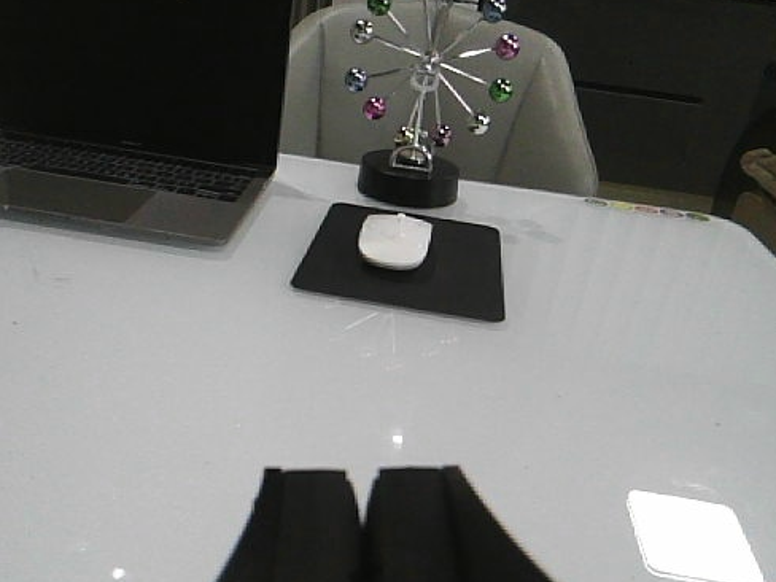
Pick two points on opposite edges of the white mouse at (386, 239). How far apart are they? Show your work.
Physical size ~ 5.7 cm
Edges: (359, 234), (428, 247)
Apparent size = sqrt((428 - 359)**2 + (247 - 234)**2) = 70 px
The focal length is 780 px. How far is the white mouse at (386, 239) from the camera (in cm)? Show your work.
Depth = focal length * physical size / apparent size = 780 * 5.7 / 70 = 63.5 cm
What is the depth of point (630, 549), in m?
0.381
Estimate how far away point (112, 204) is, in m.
0.671
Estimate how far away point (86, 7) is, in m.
0.781
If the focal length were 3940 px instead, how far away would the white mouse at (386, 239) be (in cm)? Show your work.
Depth = focal length * physical size / apparent size = 3940 * 5.7 / 70 = 320.8 cm
